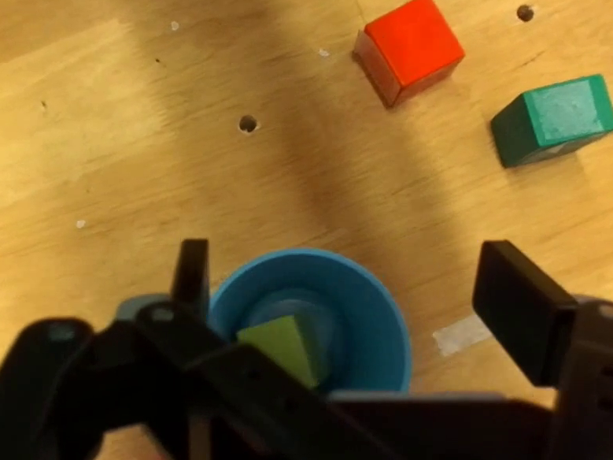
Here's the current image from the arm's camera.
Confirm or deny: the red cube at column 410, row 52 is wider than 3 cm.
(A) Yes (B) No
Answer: A
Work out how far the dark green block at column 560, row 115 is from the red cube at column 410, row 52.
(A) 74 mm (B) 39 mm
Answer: A
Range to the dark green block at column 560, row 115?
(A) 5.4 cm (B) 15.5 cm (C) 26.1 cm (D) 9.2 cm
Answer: C
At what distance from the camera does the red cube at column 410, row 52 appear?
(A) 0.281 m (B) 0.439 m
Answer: A
